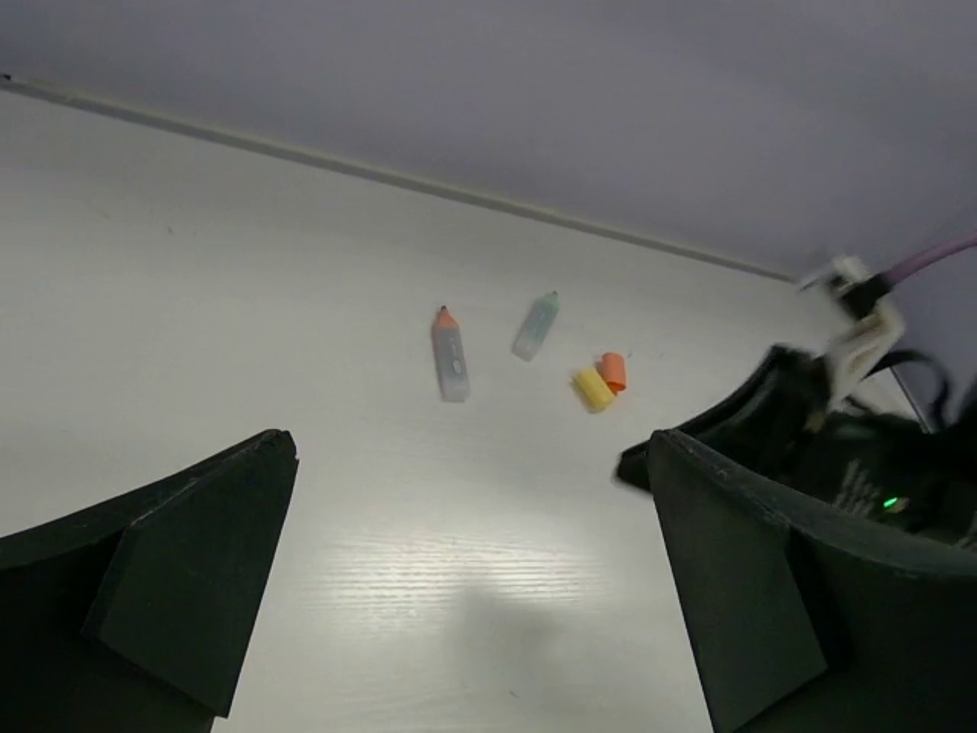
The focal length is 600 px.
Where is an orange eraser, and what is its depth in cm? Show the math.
Location: (615, 370)
Opposite edges: (613, 353), (613, 393)
Apparent size = 393 - 353 = 40 px
Actual size ≈ 4.3 cm
Depth = focal length × actual size / apparent size = 600 × 4.3 / 40 = 64.5 cm
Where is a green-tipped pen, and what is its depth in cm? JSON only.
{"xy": [535, 326], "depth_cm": 61.3}
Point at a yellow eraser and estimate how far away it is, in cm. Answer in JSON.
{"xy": [593, 388], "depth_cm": 57.9}
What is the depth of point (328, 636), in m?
0.386
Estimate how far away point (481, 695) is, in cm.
39.9
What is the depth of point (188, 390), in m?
0.444
